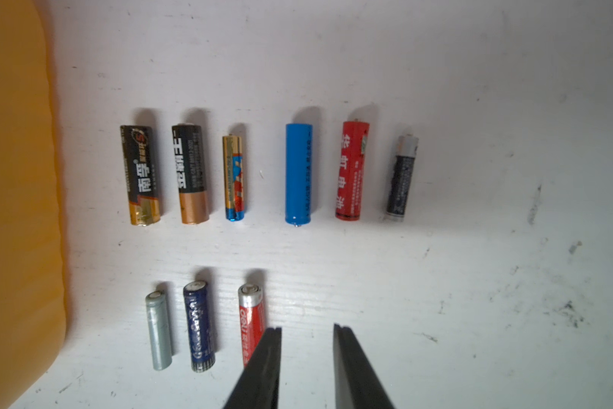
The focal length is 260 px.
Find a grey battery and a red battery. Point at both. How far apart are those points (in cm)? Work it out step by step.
Grey battery: pixel (158, 321), depth ≈ 14.6 cm
Red battery: pixel (355, 131), depth ≈ 12.4 cm
Difference across the image ≈ 14.5 cm
Depth difference = 14.6 - 12.4 = 2.2 cm
Straight-line distance = √(difference across the image² + depth difference²) = √(14.5² + 2.2²) = 14.7 cm
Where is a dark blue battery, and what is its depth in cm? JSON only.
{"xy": [297, 131], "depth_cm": 12.5}
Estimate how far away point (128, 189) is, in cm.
13.1
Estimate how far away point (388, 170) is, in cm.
13.9
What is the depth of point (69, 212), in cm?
14.6
